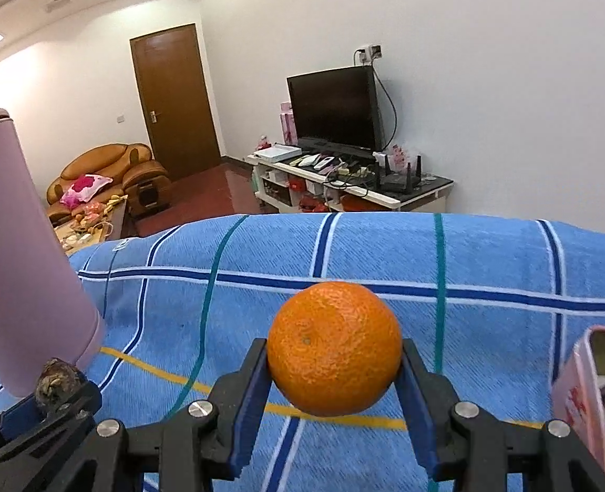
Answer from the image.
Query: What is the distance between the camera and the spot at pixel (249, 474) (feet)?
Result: 0.4
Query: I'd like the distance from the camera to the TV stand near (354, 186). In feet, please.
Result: 4.7
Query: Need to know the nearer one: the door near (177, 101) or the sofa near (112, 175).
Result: sofa
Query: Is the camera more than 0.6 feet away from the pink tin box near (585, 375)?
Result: No.
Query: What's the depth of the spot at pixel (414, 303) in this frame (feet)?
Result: 0.6
